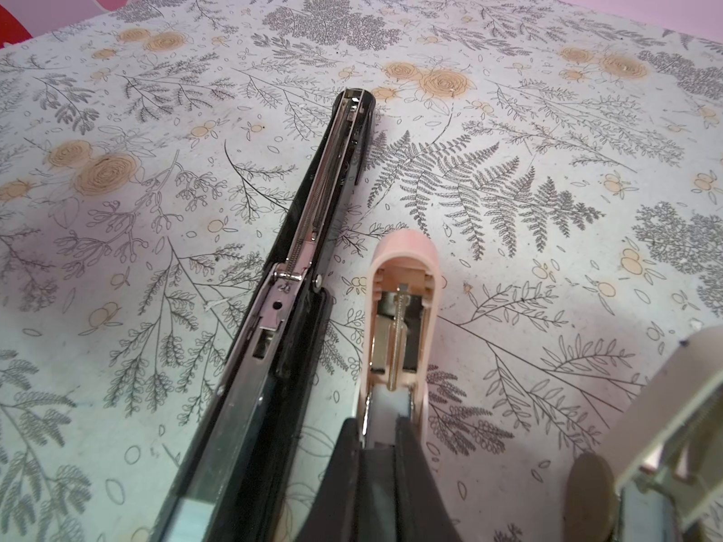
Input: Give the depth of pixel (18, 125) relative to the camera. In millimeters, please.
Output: around 246 millimeters
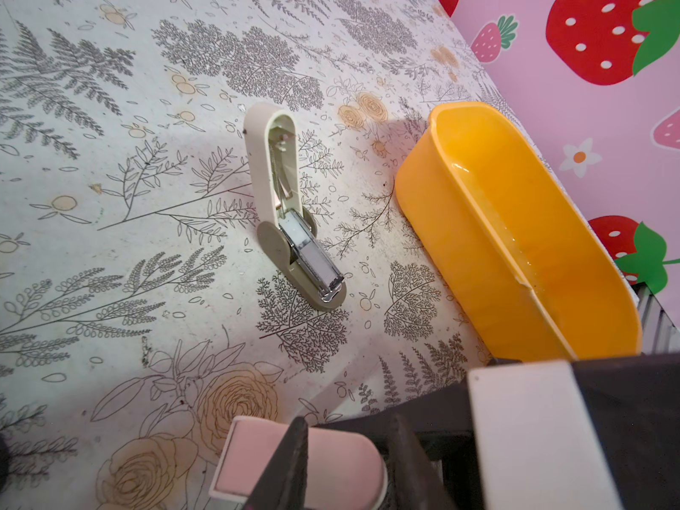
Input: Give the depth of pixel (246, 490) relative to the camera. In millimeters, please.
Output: around 103 millimeters
